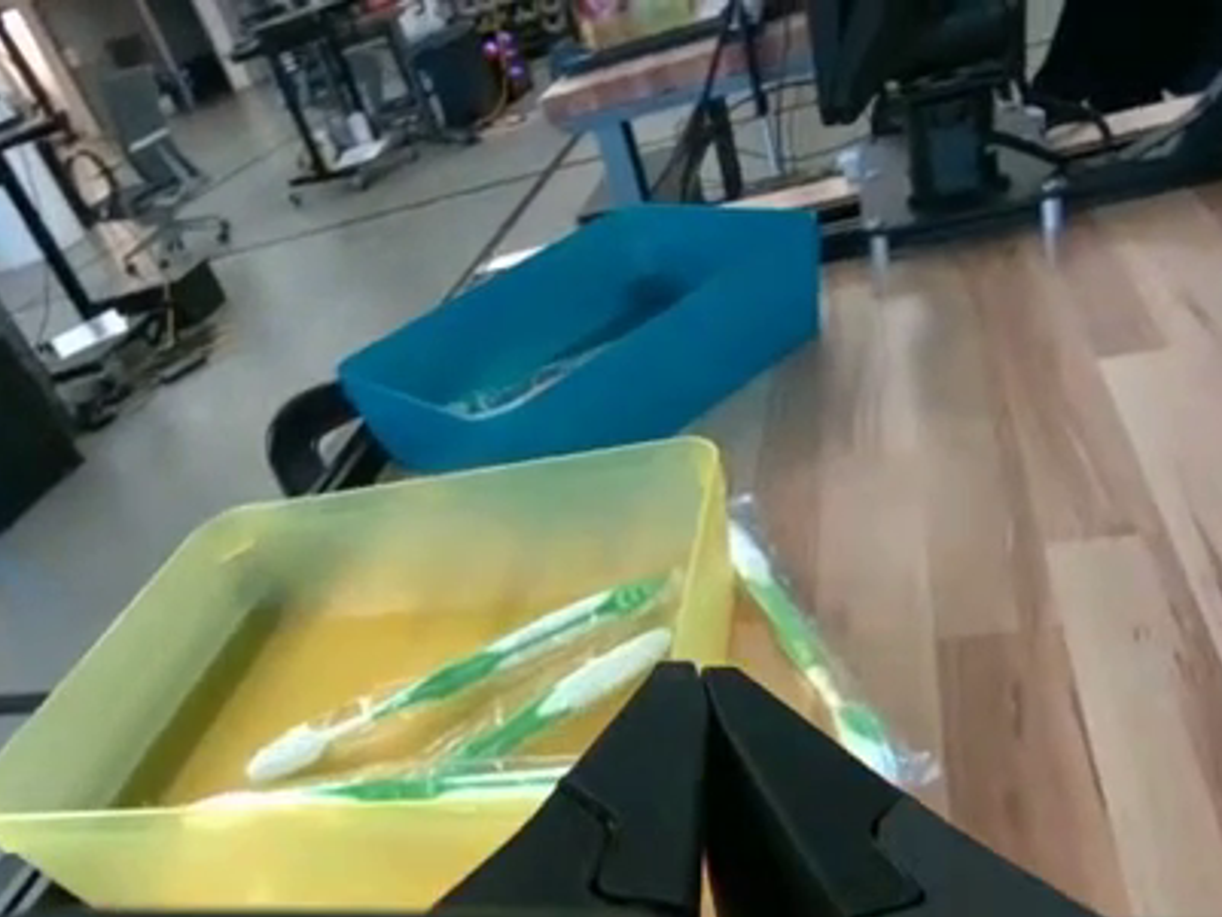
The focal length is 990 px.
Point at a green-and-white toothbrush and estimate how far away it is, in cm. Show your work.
Pixel: (626, 598)
Edges: (248, 771), (668, 577)
Span in the image = √((668 - 248)² + (771 - 577)²) = 463 px
Actual span ≈ 18.9 cm
Depth = focal length × actual span / span in the image = 990 × 18.9 / 463 = 40.4 cm
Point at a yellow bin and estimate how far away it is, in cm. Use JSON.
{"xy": [330, 592], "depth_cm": 48.5}
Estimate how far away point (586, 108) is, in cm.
162.7
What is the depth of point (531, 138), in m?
5.449
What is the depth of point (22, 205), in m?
3.825
